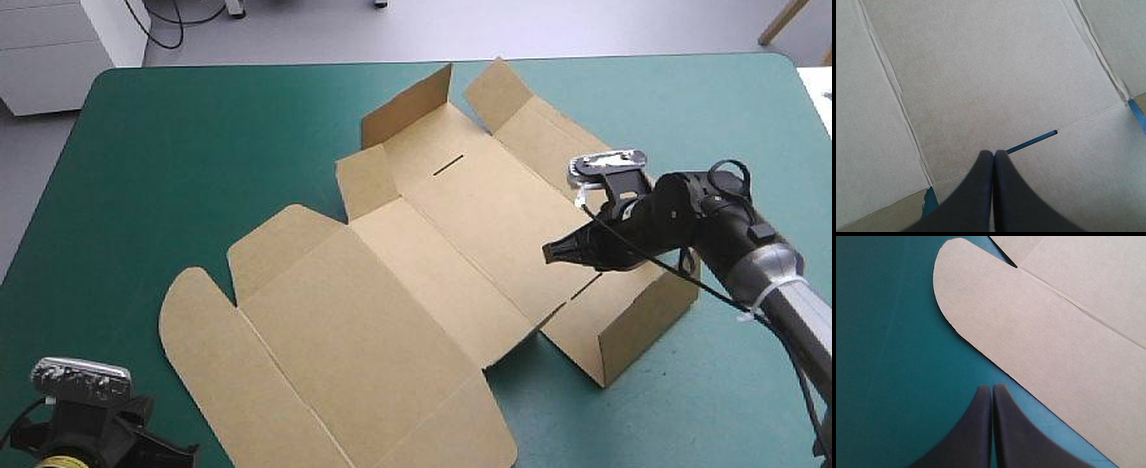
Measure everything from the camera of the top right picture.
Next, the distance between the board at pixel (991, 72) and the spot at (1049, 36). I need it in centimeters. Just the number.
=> 5.9
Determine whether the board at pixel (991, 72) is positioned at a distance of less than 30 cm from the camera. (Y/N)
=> Y.
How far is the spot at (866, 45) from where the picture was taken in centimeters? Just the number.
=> 22.6
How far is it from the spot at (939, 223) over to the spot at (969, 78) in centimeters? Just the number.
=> 16.3
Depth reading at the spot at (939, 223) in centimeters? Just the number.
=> 6.1
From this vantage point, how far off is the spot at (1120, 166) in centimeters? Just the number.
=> 19.8
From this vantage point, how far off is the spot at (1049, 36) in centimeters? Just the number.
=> 20.7
